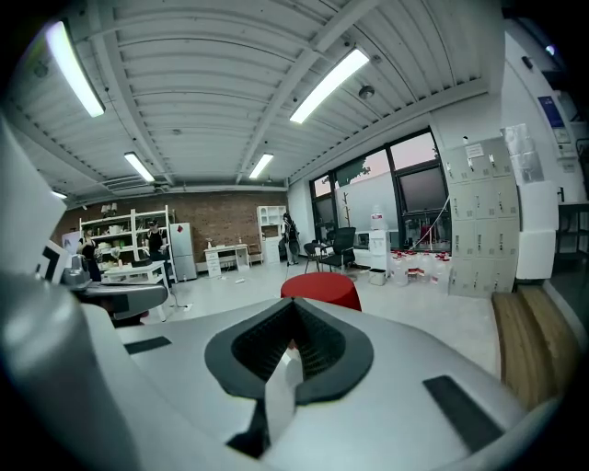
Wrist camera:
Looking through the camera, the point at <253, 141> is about 2.16 m away.
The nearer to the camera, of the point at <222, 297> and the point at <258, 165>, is the point at <222, 297>.
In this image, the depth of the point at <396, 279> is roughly 1.78 m.
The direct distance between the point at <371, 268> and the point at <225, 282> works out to 2.99 m.
